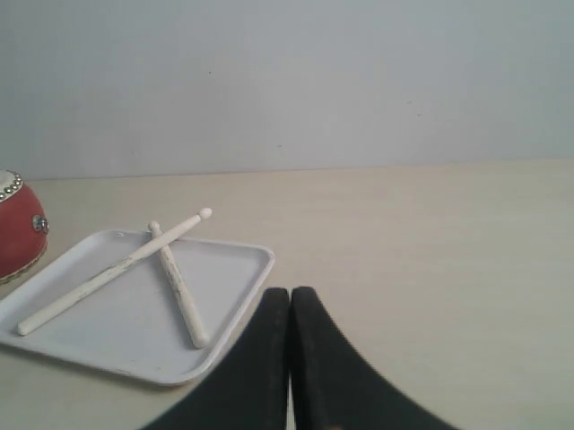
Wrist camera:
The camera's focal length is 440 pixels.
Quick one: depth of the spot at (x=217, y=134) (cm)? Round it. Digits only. 71
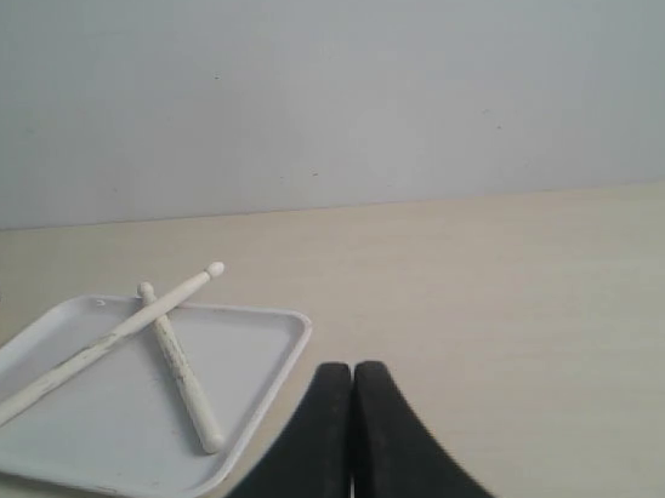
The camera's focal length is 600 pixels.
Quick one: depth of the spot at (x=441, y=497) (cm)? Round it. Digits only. 7
